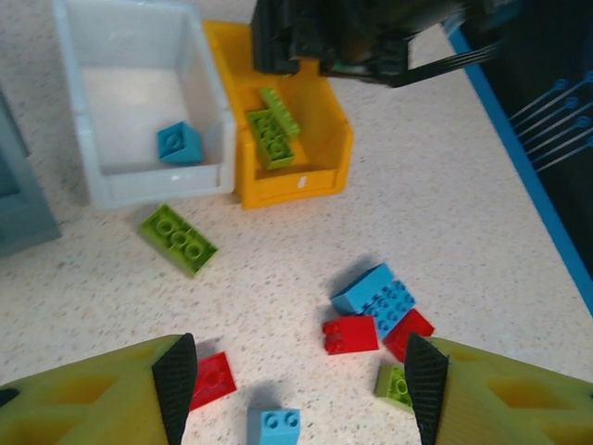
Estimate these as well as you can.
<question>In terms of the image's left and right, which way does the lime green square brick at (165, 229) go to reach the small blue studded plastic brick at (269, 426)?</question>
<answer>right</answer>
<question>Determine whether the lime green square brick at (165, 229) is down or up from the red frame-shaped lego at (412, 324) in the image.</question>
<answer>up</answer>
<question>From the camera's view, to reach the lime green square brick at (165, 229), which way must the red frame-shaped lego at (412, 324) travel horizontally?</question>
<answer>left</answer>
<question>is the lime green square brick at (165, 229) more than 1.7 cm across
Yes or no?</question>
<answer>yes</answer>
<question>Is the lime green square brick at (165, 229) located up or down from the small blue studded plastic brick at (269, 426), as seen in the picture?</question>
<answer>up</answer>
